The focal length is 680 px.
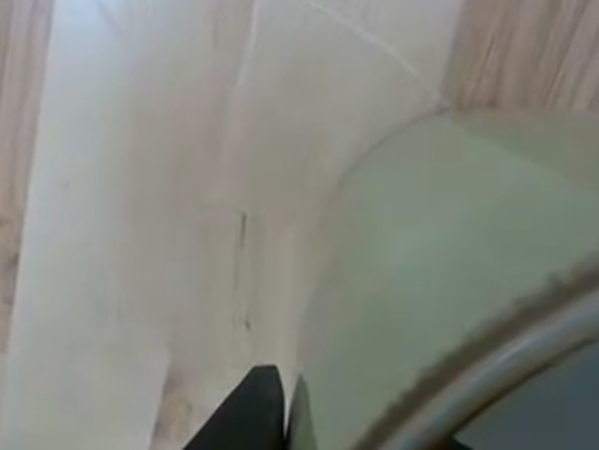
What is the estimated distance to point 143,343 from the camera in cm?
18.1

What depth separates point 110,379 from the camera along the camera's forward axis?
0.18 metres

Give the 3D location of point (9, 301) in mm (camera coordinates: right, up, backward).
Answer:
(-79, -21, -177)

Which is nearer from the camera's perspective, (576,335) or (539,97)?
(576,335)

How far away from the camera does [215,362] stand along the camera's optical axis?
18.4cm

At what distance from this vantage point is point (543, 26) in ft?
0.52

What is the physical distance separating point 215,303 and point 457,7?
0.300ft

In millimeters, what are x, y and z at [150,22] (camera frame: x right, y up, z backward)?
(-34, 46, -156)

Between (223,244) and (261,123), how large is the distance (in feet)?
0.11

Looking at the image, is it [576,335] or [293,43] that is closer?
[576,335]

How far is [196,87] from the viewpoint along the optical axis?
0.529 ft

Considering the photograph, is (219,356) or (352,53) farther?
(219,356)

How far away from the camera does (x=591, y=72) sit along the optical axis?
16.3 centimetres

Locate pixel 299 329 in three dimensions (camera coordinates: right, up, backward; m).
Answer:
(0.000, -0.028, -0.180)

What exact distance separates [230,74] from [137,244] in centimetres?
4.9

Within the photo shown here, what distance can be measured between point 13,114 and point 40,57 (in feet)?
0.05

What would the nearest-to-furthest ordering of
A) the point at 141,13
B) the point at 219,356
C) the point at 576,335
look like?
the point at 576,335
the point at 141,13
the point at 219,356

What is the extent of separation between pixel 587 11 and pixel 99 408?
15.8cm

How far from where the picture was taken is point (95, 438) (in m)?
0.19

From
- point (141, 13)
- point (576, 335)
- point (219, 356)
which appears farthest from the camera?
point (219, 356)

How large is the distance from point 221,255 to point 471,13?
81mm

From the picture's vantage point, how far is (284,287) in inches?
6.97

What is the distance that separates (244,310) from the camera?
17.9 cm
